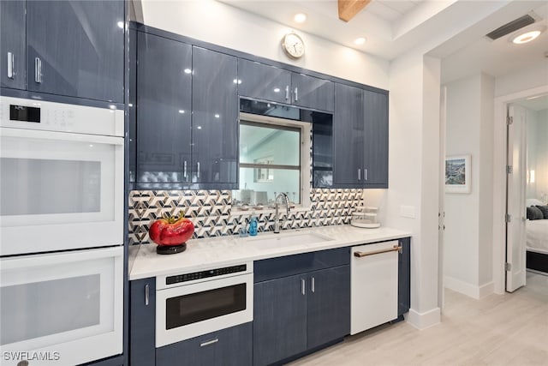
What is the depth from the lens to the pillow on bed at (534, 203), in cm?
512.9
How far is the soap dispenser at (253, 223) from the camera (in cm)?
229.5
